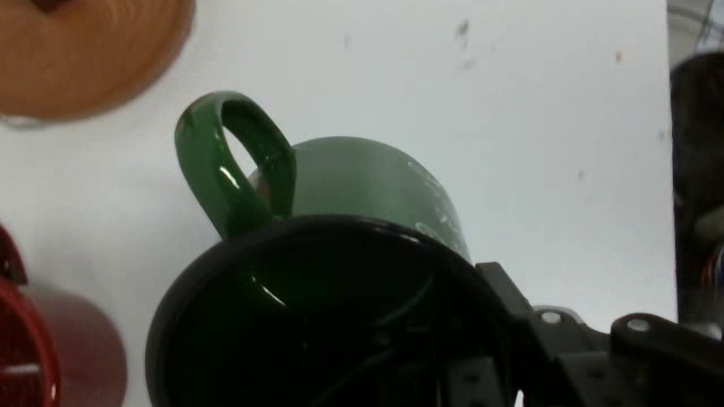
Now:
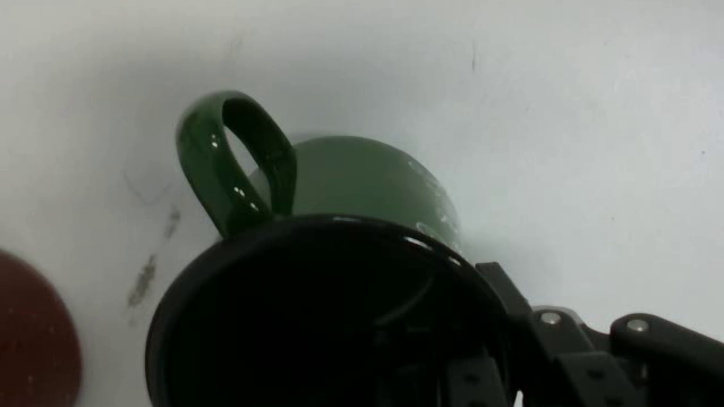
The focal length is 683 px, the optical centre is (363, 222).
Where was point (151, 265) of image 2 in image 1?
hidden
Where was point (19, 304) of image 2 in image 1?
[104, 342]
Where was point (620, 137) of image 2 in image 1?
hidden
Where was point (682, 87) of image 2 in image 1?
[594, 309]
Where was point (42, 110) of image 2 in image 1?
[165, 218]
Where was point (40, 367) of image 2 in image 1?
[103, 390]
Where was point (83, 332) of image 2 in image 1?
[132, 381]
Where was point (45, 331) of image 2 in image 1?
[113, 368]
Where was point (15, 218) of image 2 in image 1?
[117, 285]
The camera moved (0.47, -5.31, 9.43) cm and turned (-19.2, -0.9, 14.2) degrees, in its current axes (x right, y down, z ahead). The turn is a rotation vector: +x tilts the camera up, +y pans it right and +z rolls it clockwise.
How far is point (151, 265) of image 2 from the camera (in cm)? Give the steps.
In image 1: hidden, so can't triangulate
Depth by eye ~ 24.9 cm
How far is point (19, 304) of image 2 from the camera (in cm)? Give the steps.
In image 1: (104, 342)
Lens distortion: small
Without the rotation = (104, 342) rotated by (19.2, 0.9, -14.2) degrees = (129, 171)
Parallax in y = 171 - 304 = -133 px
Pixels from centre = 171 - 222 = -51 px
Depth = (focal length * move down - pixels from centre * move ahead) / parallax = (683 * (-5.31) - (-51) * 9.43) / (-133) = (-3626.73 - (-480.93)) / (-133) = -3145.8 / (-133) = 23.7 cm
